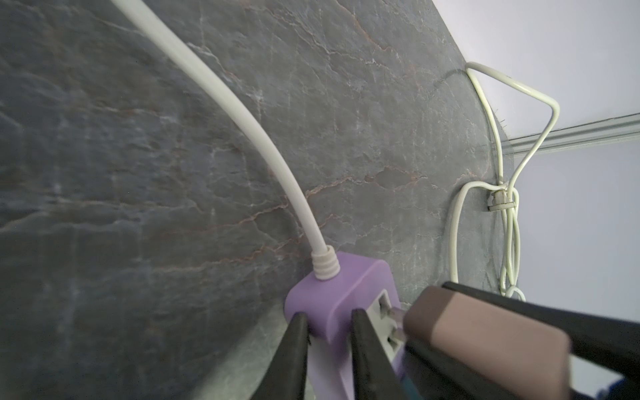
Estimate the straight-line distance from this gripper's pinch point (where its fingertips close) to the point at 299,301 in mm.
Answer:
16

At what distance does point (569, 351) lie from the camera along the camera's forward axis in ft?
0.217

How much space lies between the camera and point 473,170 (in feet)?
1.047

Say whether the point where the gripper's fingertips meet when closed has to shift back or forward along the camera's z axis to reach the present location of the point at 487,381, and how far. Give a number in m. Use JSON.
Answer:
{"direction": "back", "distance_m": 0.027}

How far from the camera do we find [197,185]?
89mm

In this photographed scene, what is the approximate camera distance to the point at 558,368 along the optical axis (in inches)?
2.42

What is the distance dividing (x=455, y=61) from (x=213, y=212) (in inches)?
13.73

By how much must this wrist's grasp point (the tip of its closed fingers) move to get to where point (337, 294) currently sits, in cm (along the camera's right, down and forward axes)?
(0.7, -1.1, 0.4)

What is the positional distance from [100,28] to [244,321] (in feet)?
0.366

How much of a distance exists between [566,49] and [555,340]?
0.457 metres

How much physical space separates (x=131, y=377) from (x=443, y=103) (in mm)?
314

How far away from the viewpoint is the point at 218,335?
91 mm

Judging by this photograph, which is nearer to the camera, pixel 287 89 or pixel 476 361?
pixel 476 361

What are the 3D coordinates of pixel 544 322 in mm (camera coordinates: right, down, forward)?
(74, 39, 75)

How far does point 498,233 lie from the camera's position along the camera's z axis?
15.30 inches

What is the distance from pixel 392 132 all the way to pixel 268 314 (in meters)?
0.152

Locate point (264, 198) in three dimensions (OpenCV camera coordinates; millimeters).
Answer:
(-29, 1, 107)

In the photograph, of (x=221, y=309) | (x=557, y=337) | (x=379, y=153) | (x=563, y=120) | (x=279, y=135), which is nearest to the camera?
(x=557, y=337)

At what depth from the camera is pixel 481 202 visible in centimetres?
33.7

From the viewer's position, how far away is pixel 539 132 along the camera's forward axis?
541mm

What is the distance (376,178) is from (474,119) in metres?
0.269

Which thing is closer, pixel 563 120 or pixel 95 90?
pixel 95 90

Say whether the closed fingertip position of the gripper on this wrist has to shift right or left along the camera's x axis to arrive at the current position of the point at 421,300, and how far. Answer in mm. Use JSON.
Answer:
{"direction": "right", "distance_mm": 42}

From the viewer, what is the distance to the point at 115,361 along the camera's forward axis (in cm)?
7.1

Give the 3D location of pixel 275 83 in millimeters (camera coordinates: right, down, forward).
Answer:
(-25, -54, 115)

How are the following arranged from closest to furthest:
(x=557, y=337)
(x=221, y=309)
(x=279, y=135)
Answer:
(x=557, y=337) → (x=221, y=309) → (x=279, y=135)

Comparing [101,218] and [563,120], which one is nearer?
[101,218]
